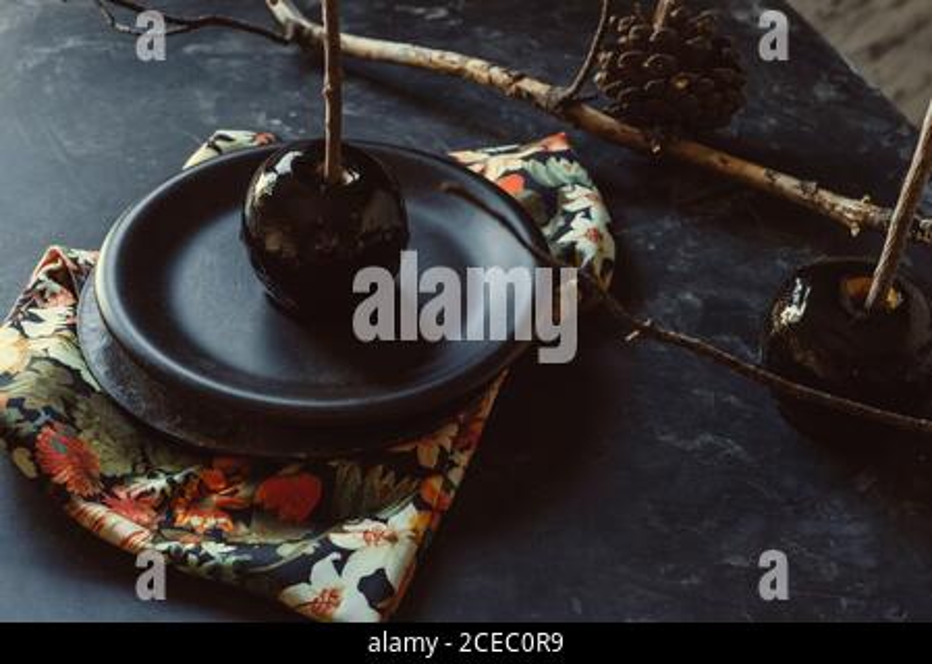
The black caramel apple at x=320, y=227 has a depth from the camera of 32.7 inches.
The depth of the black ceramic plate at x=258, y=343 is 33.6 inches.
As the crow flies, the black ceramic plate at x=258, y=343 to the black caramel apple at x=320, y=227 is 2.6 inches.
From the viewpoint of this photo, point x=540, y=416 is 34.6 inches away.
The estimated depth of point x=171, y=225 from the camera is 35.7 inches.
Point x=582, y=461 appears at a camera distance of 33.8 inches.
